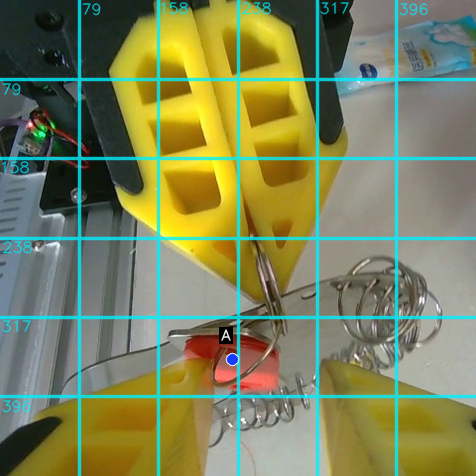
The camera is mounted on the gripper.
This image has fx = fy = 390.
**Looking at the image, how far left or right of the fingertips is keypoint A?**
Left by 0.9 cm

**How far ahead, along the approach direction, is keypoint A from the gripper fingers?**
Roughly 0.8 cm

